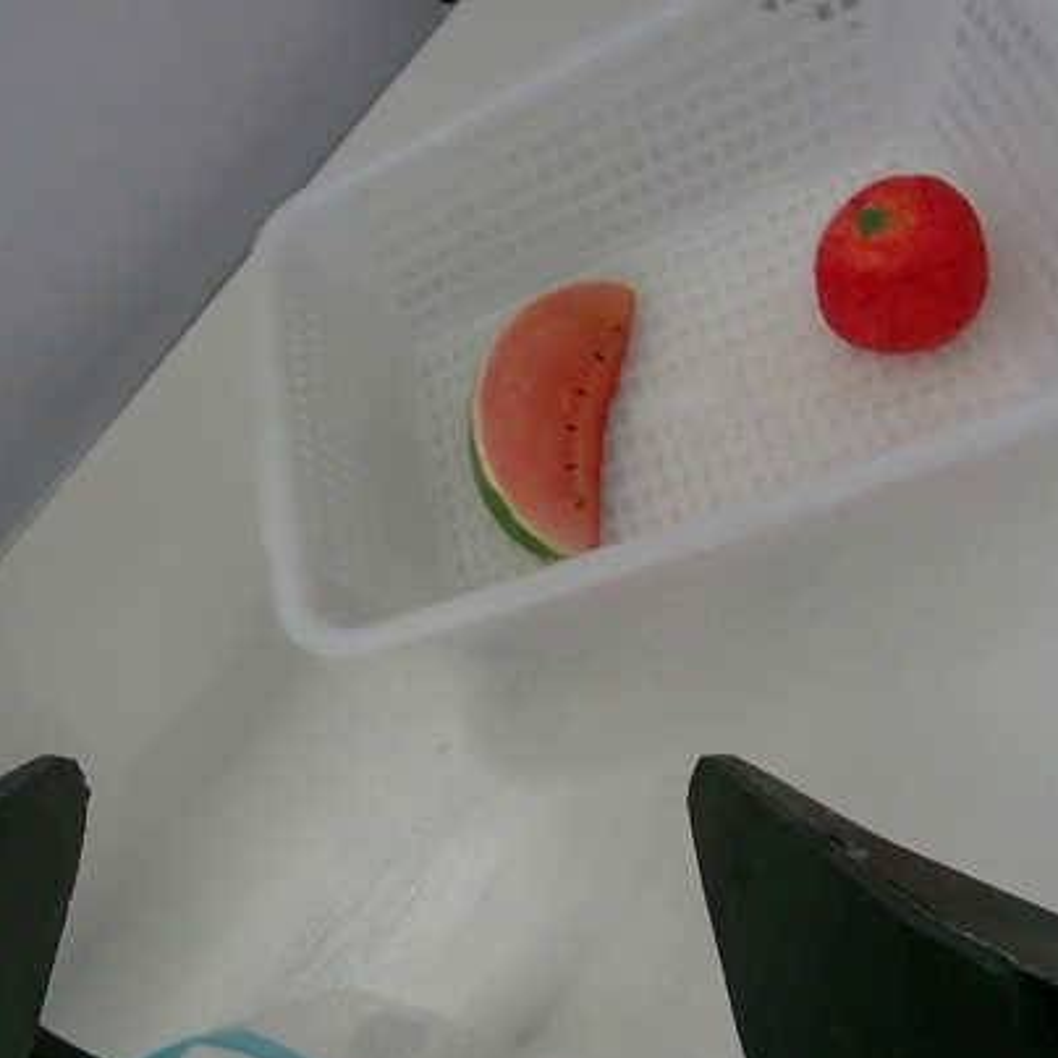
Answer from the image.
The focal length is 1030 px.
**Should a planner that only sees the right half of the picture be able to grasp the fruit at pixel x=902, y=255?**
yes

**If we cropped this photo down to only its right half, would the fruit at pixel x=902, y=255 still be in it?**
yes

